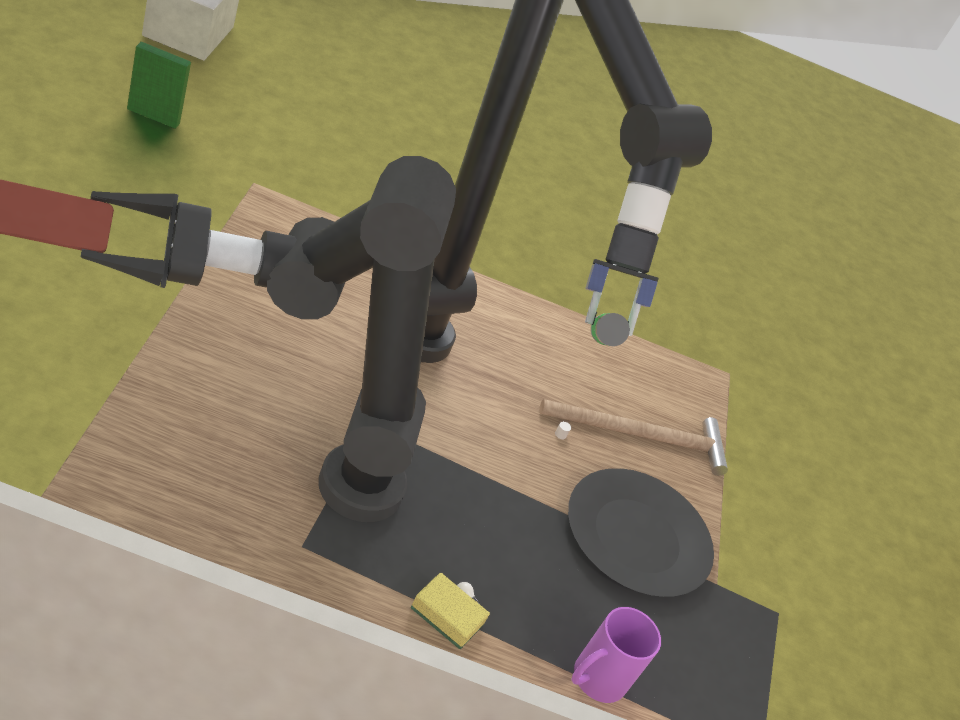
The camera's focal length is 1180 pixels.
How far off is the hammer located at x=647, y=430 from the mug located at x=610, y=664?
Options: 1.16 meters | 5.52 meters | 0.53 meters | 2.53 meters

0.53 meters

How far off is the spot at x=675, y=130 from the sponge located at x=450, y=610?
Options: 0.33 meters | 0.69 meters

0.69 meters

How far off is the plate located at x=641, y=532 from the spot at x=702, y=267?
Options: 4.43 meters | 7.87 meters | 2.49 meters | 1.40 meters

2.49 meters

